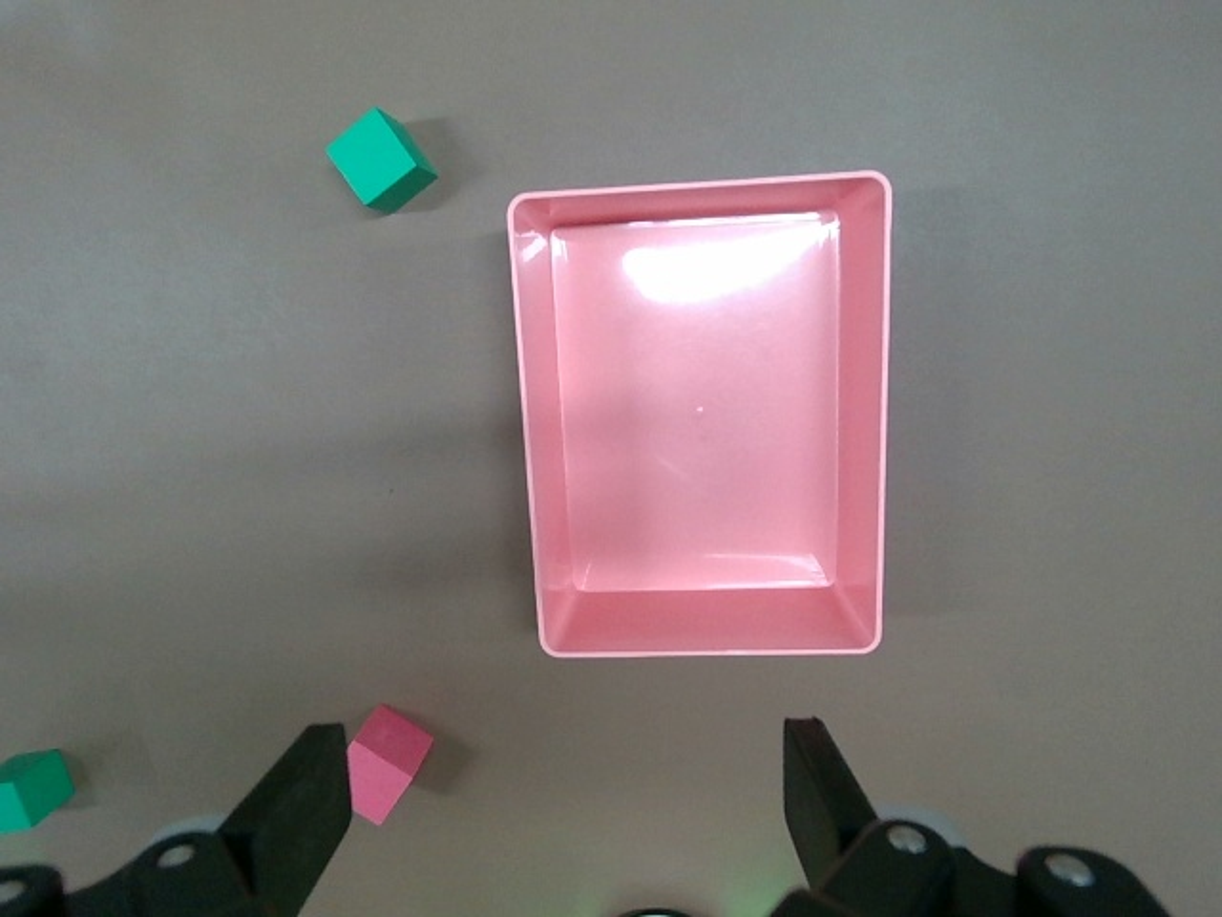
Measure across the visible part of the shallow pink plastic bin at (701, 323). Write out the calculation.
Physical span ≈ 32.4 cm
Edges: (698, 184), (704, 652)
Span in pixels = √((704 - 698)² + (652 - 184)²) = 468 px
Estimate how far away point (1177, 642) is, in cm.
59.8
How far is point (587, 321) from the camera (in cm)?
58.2
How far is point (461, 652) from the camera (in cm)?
65.5
